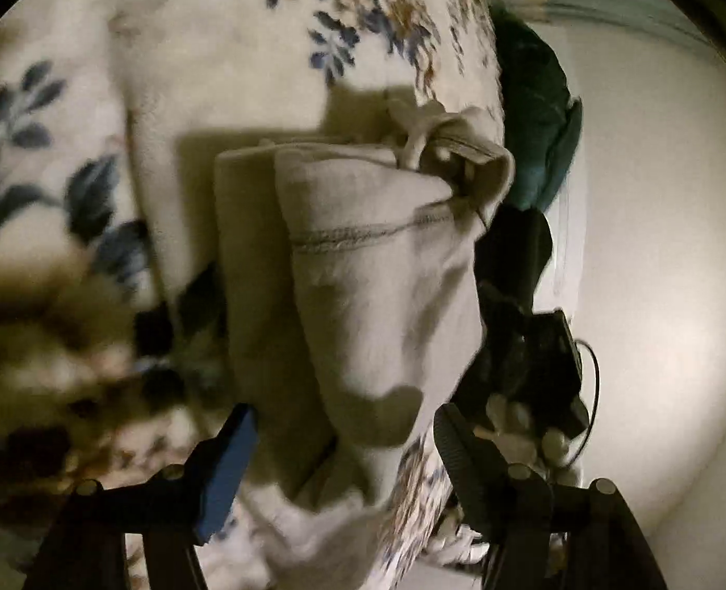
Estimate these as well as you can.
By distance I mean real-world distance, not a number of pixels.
point column 588, row 287 distance from point column 581, row 177 ... 61.4 centimetres
depth at the folded cream garment at column 363, row 303 ... 11.6 centimetres
